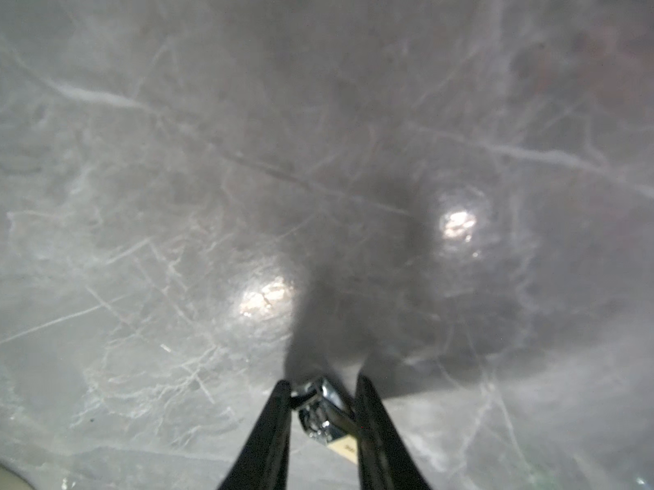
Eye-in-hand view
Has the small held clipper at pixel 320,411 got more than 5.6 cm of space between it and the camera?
yes

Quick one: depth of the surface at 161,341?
about 9.7 cm

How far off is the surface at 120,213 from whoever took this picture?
about 7.7 cm

